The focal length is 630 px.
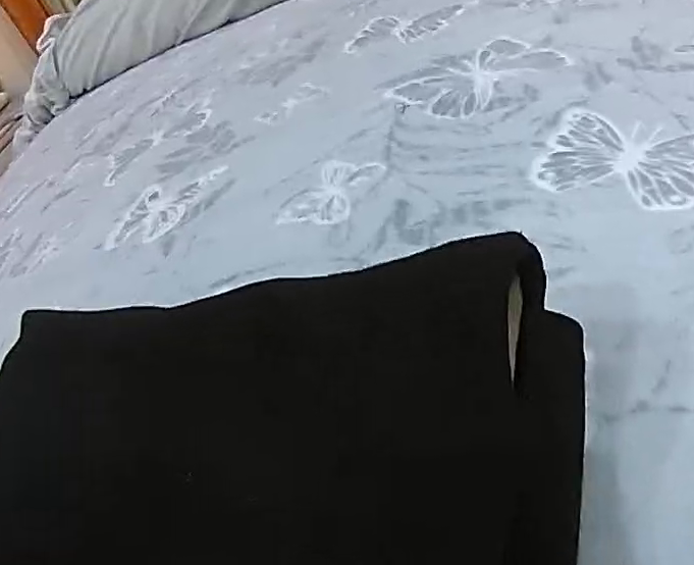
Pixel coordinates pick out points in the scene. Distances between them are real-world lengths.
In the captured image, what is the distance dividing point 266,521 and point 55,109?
135.3 cm

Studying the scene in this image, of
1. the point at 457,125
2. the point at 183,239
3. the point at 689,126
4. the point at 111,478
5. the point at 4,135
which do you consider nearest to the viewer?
the point at 111,478

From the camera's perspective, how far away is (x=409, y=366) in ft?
0.620

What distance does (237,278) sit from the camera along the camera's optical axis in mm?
370

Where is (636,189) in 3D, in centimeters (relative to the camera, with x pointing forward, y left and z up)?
(28.5, -13.7, 5.1)

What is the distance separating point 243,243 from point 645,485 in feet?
0.953

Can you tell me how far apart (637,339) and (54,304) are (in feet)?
1.468

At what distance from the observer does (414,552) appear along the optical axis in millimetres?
149

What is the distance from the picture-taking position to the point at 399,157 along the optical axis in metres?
0.395

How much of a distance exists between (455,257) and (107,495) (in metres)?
0.151

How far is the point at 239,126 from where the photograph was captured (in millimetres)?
579

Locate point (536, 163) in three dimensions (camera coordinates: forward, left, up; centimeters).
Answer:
(33.2, -10.0, 6.8)

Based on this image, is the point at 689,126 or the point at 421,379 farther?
the point at 689,126

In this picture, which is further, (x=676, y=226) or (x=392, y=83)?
(x=392, y=83)

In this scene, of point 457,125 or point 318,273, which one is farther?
point 457,125

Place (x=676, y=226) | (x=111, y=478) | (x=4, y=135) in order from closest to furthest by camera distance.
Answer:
(x=111, y=478) → (x=676, y=226) → (x=4, y=135)

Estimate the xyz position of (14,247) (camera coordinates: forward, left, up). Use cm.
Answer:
(68.8, 40.0, 6.3)

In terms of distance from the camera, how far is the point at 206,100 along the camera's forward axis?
720 mm

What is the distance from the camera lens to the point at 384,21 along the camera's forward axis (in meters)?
0.660

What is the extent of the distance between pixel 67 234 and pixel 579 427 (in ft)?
1.849

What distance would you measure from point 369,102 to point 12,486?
0.368 metres

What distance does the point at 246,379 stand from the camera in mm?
219

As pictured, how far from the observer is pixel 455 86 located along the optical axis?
45.1 centimetres
